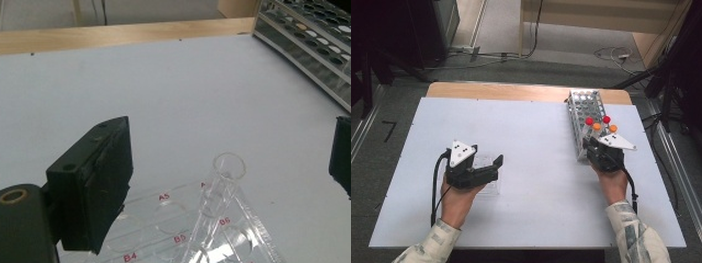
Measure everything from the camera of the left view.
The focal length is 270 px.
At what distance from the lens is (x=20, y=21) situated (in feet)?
5.915

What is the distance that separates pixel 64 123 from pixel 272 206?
0.210 metres

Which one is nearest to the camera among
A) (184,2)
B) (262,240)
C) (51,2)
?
(262,240)

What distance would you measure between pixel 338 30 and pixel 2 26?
196.0 centimetres

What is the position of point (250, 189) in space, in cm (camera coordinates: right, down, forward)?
(6.7, 5.2, 23.5)

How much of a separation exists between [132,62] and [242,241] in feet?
0.931

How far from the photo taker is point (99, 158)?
74 millimetres

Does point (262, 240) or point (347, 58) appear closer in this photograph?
point (262, 240)

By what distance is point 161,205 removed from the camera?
21.9cm

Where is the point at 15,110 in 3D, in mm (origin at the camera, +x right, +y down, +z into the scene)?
(-156, -21, 280)

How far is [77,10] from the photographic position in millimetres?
1481

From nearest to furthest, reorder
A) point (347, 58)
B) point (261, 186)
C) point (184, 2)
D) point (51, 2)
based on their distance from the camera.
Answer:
point (261, 186), point (347, 58), point (51, 2), point (184, 2)

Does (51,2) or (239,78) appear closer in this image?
(239,78)

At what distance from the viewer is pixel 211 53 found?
393mm

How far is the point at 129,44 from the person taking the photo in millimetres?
387

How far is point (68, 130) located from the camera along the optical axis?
26.8 centimetres

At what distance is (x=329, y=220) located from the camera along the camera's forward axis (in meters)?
0.219

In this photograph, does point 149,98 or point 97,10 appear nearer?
point 149,98

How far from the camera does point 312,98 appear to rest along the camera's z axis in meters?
0.340

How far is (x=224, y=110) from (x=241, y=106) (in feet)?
0.078

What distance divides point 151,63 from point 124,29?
14.3 cm

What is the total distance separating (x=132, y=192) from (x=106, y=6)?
2176 millimetres

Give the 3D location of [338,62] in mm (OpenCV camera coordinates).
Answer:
(214, -91, 330)
